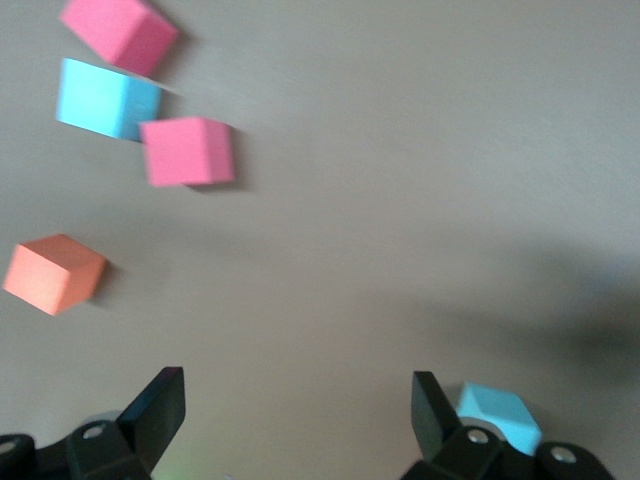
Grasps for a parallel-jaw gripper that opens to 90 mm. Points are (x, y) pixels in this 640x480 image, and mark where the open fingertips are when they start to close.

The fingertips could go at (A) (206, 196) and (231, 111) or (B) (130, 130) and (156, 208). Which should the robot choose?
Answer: A

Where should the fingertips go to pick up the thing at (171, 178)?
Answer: [[179, 112], [208, 192]]

